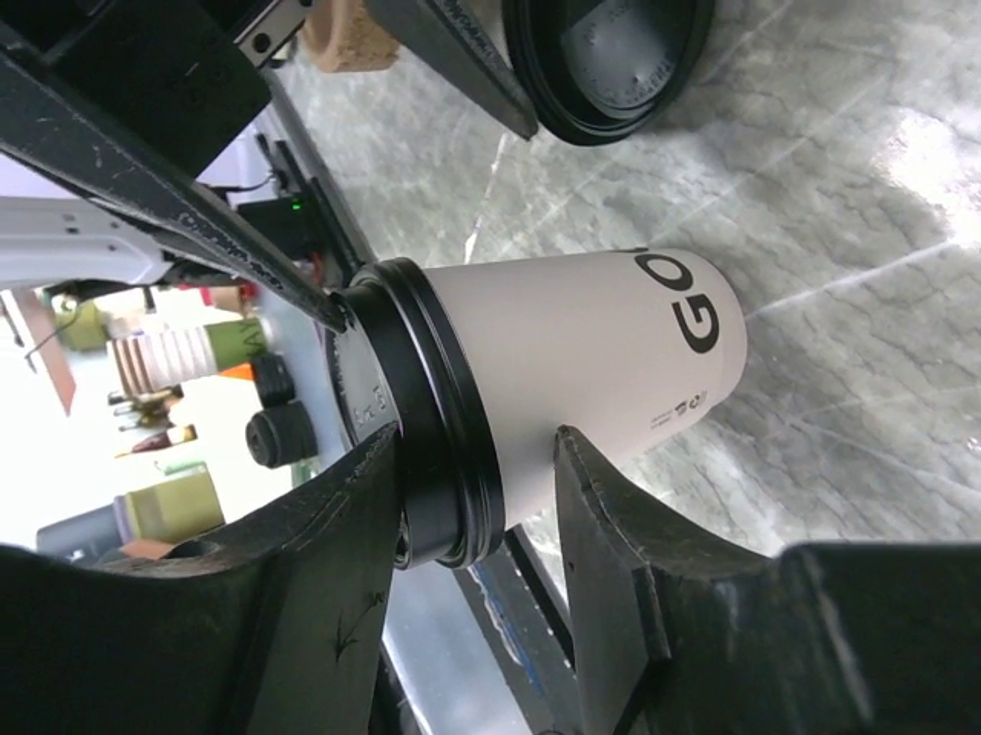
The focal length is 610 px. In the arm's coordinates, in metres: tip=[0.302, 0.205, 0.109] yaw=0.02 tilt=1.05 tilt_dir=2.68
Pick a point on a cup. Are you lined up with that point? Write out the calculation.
Cup: at (618, 345)
Where the gripper would land if it went straight down: (690, 365)
Offset right in the image: about -0.001 m
Offset up in the image: about 0.014 m
Image right, in the arm's axes = (cos(yaw), sin(yaw)) = (cos(0.02), sin(0.02)) = (1.000, 0.020)
Image up, in the arm's axes = (-sin(yaw), cos(yaw)) = (-0.020, 1.000)
Move = offset right * image right + offset up * image up = -0.001 * (1.000, 0.020) + 0.014 * (-0.020, 1.000) = (-0.001, 0.014) m
Goal = tip + move = (0.302, 0.205) + (-0.001, 0.014) = (0.301, 0.219) m
Distance to move = sqrt((-0.001)^2 + 0.014^2) = 0.014 m
Lined up (within 0.02 m)? 0.014 < 0.02, so yes
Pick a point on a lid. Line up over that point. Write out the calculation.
Lid: at (601, 65)
Where the gripper would land if it went straight down: (690, 365)
Offset right in the image: about -0.074 m
Offset up in the image: about 0.083 m
Image right, in the arm's axes = (cos(yaw), sin(yaw)) = (cos(0.02), sin(0.02)) = (1.000, 0.020)
Image up, in the arm's axes = (-sin(yaw), cos(yaw)) = (-0.020, 1.000)
Move = offset right * image right + offset up * image up = -0.074 * (1.000, 0.020) + 0.083 * (-0.020, 1.000) = (-0.076, 0.082) m
Goal = tip + move = (0.302, 0.205) + (-0.076, 0.082) = (0.226, 0.287) m
Distance to move = sqrt((-0.076)^2 + 0.082^2) = 0.112 m
Lined up to begin with (within 0.02 m)? 0.112 >= 0.02, so no
